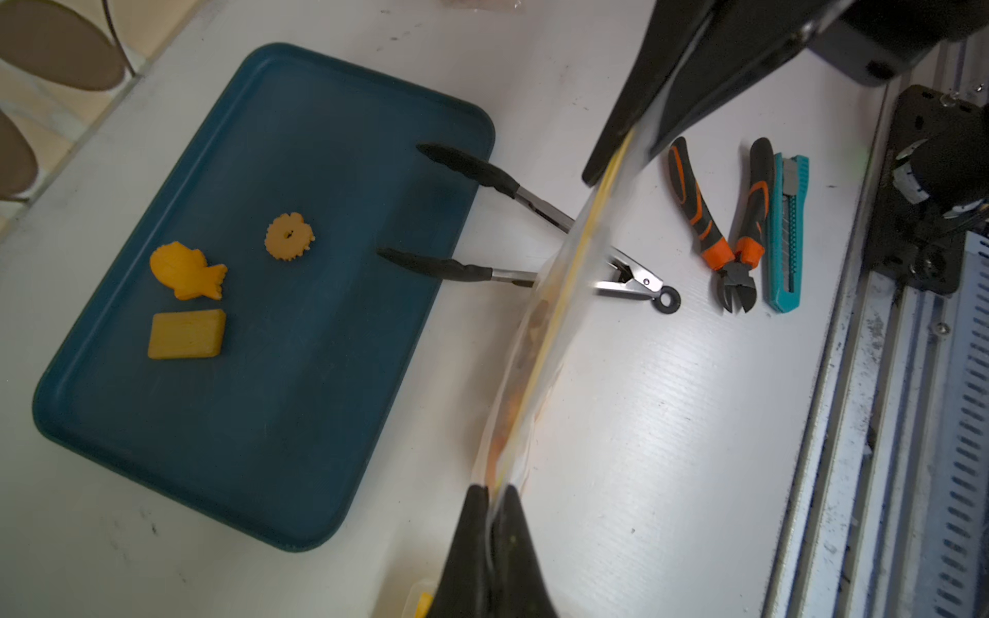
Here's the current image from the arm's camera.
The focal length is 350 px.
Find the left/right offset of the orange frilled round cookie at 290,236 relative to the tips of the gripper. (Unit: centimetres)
Close to 18.2 cm left.
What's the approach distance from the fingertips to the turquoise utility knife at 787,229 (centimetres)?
About 24.2 cm, forward only.
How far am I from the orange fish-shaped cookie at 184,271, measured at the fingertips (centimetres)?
Something like 33.1 cm.
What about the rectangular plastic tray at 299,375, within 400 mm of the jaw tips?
Yep
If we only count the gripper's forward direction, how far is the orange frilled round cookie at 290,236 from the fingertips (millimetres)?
241 mm or so.
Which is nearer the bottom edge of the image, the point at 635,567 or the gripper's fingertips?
The point at 635,567 is closer to the bottom edge than the gripper's fingertips.
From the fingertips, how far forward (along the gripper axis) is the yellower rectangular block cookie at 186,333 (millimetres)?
About 179 mm.
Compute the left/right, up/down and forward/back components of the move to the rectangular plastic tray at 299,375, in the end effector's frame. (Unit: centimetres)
You'd move 15.8 cm left, 8.5 cm down and 16.5 cm forward.
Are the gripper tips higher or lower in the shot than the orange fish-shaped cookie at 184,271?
The gripper tips are lower in the shot.
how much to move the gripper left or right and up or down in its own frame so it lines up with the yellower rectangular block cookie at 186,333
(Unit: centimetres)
You'd move 25.0 cm left and 5.6 cm down.
